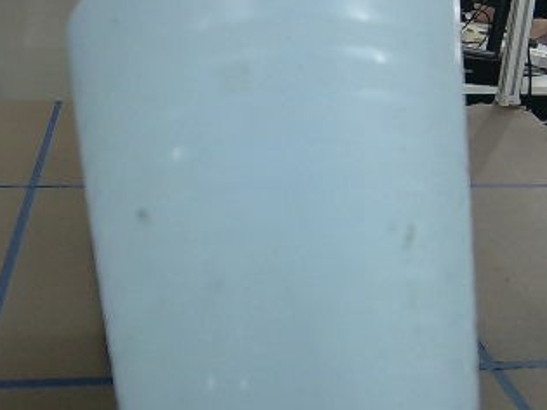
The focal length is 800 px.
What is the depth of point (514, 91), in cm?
141.8
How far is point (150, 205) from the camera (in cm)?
13.7
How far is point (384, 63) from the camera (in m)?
0.140
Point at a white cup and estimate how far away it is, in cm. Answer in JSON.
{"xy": [266, 70], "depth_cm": 13.2}
